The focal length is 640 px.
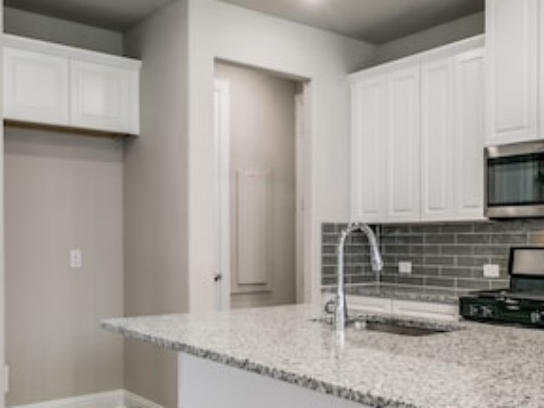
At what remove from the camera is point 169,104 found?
13.8 ft

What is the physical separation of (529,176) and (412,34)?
1746 millimetres

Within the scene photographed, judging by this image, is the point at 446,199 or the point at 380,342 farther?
the point at 446,199

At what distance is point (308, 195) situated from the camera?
460 cm

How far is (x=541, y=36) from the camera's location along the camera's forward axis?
11.4 feet

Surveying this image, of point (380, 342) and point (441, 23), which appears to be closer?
point (380, 342)

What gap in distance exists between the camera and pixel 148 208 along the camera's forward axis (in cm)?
440

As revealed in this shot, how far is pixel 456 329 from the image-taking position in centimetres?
223

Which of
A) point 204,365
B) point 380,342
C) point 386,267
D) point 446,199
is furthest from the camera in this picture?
point 386,267

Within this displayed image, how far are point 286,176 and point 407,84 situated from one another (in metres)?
1.33

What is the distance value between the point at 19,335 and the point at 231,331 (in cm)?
265

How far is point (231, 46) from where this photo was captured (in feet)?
13.8

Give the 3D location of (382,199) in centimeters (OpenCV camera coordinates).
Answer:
(79, -2, 454)

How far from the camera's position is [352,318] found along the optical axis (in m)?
2.51

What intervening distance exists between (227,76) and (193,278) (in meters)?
1.73

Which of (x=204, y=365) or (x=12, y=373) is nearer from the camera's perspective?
(x=204, y=365)

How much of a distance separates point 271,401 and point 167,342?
429 mm

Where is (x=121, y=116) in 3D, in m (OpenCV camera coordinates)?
(-1.00, -0.58, 4.45)

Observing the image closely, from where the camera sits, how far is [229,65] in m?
4.32

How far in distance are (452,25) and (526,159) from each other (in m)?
1.41

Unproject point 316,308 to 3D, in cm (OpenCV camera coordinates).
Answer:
(20, 48, 285)

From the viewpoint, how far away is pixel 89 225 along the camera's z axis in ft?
15.1

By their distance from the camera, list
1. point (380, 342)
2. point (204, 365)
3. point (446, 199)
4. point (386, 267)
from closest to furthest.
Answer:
1. point (380, 342)
2. point (204, 365)
3. point (446, 199)
4. point (386, 267)
